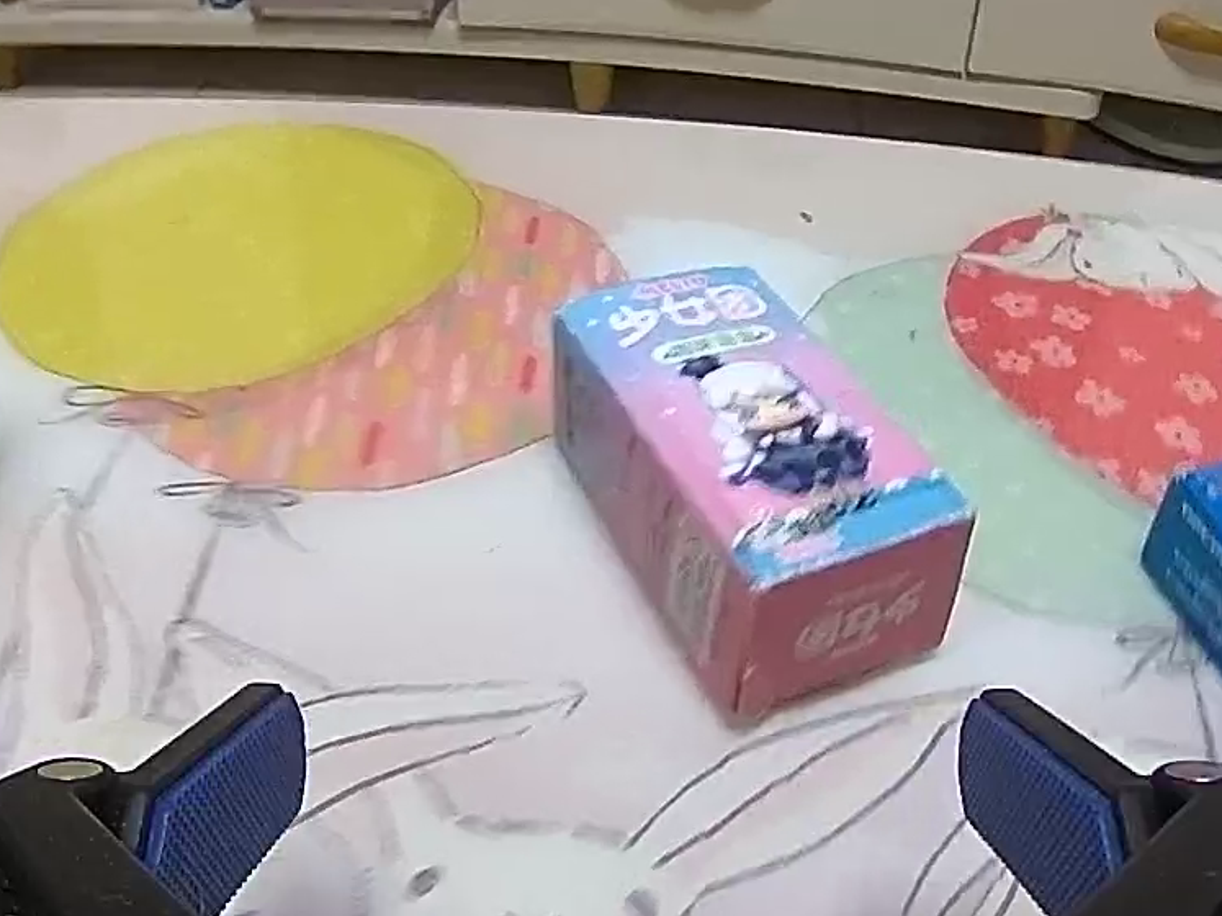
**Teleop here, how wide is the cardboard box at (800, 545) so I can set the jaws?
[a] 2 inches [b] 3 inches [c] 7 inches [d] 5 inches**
a

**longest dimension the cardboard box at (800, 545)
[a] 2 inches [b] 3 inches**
b

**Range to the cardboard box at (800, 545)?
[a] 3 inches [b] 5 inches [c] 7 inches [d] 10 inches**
c

